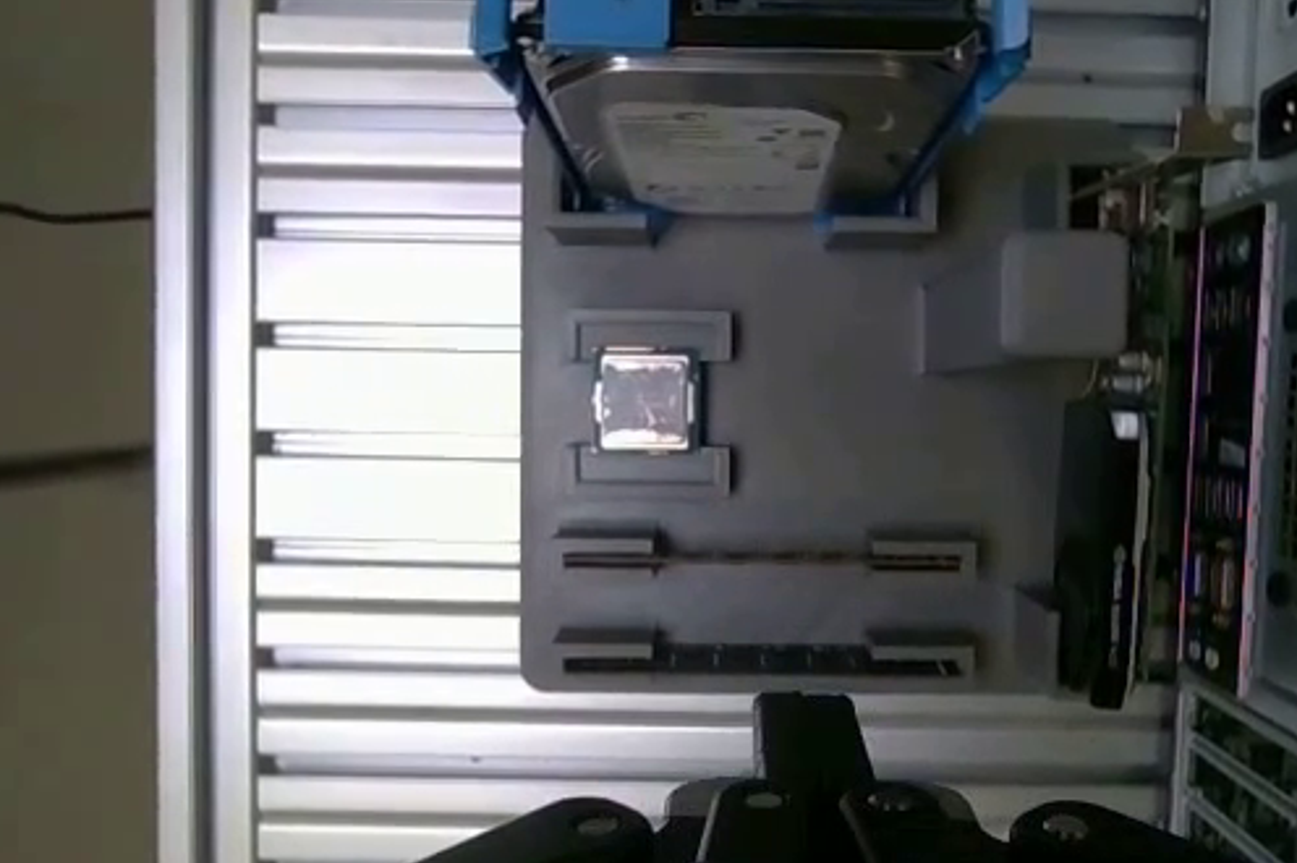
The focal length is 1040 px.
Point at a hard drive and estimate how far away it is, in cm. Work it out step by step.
Position in the image: (738, 95)
Edge pixels: (500, 78), (986, 102)
Span in the image = sqrt((986 - 500)^2 + (102 - 78)^2) = 487 px
Physical span ≈ 11.2 cm
Depth = focal length * physical span / span in the image = 1040 * 11.2 / 487 = 23.9 cm
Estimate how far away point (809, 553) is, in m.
0.37
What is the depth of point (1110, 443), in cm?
30.0
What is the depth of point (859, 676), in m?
0.36
